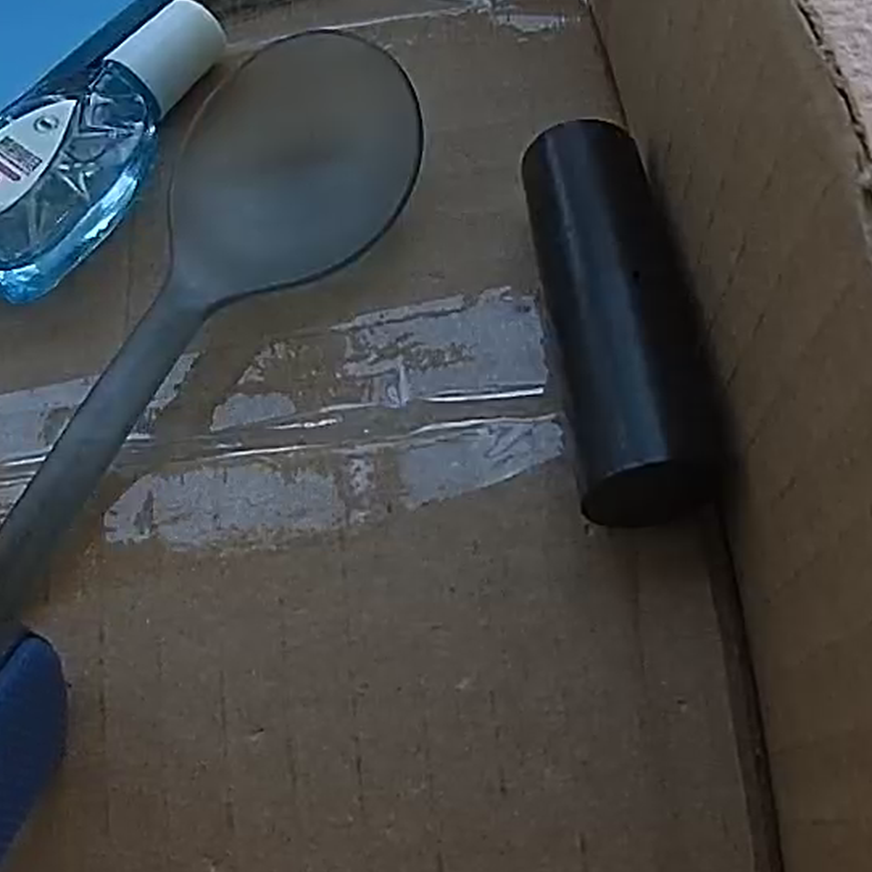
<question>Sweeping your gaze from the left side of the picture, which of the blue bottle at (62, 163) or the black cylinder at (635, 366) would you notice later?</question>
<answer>the black cylinder</answer>
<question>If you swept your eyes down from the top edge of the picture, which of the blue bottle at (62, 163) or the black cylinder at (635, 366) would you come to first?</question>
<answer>the blue bottle</answer>
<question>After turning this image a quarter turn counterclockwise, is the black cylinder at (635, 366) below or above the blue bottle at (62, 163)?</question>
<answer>above</answer>
